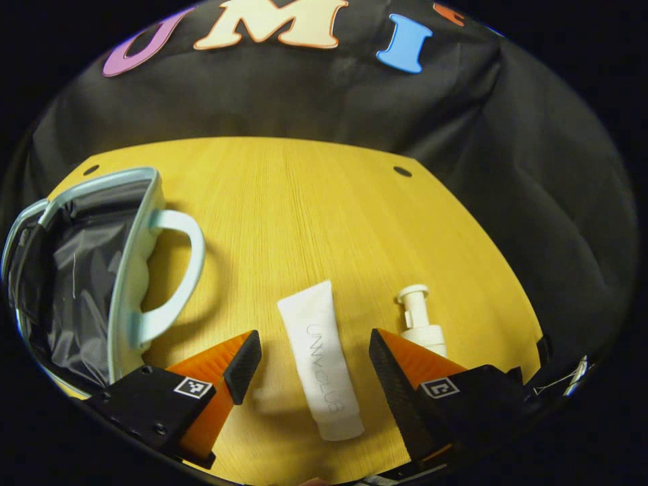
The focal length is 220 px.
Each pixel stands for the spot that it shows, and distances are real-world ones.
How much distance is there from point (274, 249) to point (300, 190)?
154 mm

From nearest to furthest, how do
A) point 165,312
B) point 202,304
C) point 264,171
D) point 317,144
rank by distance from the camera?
point 165,312, point 202,304, point 264,171, point 317,144

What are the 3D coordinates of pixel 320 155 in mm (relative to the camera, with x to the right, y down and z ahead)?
(-8, -238, 479)

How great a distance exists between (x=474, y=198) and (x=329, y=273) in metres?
0.80

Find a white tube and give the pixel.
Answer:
[317,360]

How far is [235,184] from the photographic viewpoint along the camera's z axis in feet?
1.11

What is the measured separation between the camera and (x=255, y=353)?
12.7 cm

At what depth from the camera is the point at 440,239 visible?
1.136 feet

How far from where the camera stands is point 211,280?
0.678ft

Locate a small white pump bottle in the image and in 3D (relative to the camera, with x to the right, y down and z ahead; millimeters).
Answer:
(422, 324), at (96, 88, 179)

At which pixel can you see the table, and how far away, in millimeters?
(317, 215), 321 millimeters

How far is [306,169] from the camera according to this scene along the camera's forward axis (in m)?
0.42

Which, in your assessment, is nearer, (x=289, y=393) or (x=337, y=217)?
(x=289, y=393)

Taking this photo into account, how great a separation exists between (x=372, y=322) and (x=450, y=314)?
0.393ft

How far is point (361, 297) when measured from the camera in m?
0.23

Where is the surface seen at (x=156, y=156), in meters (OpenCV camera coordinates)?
(-0.411, -0.249, 0.374)

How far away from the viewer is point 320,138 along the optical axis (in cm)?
53.9

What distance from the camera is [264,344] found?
0.557 feet

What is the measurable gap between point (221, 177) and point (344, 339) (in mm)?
355

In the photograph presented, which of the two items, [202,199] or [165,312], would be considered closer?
[165,312]

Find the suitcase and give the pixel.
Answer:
(88, 283)
